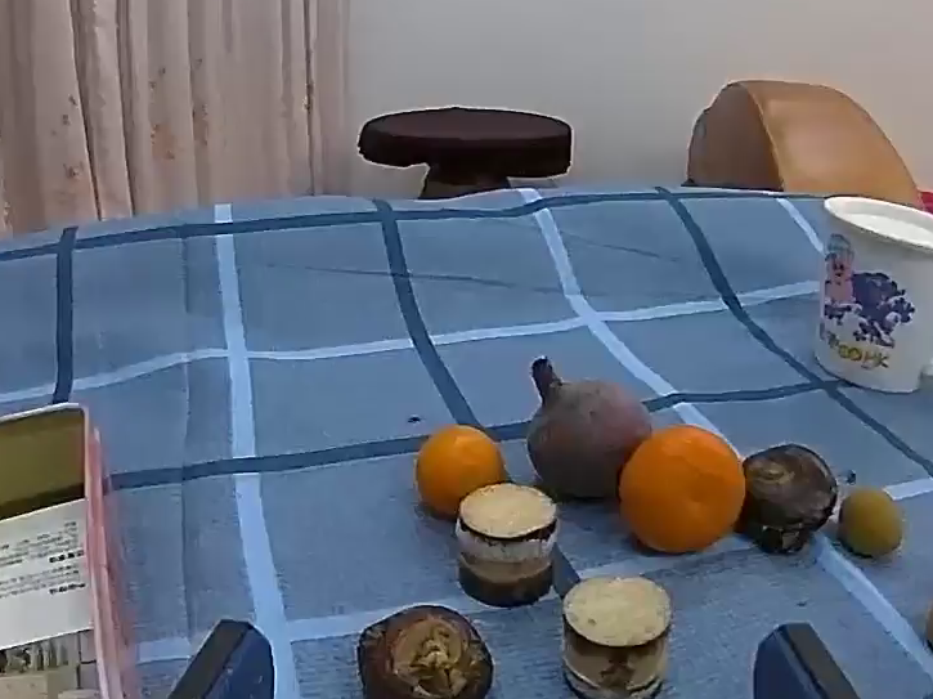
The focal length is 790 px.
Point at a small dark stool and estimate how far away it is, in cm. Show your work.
Position in the image: (469, 151)
Edges: (365, 159), (571, 143)
Apparent span = √((571 - 365)² + (159 - 143)²) = 207 px
Real span ≈ 57.3 cm
Distance = focal length × real span / apparent span = 790 × 57.3 / 207 = 218.7 cm
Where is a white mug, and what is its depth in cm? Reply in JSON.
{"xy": [897, 260], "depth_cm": 38.7}
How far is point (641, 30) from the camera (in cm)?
234.5
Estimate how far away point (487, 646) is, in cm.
23.3
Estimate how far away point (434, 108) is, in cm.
256.1
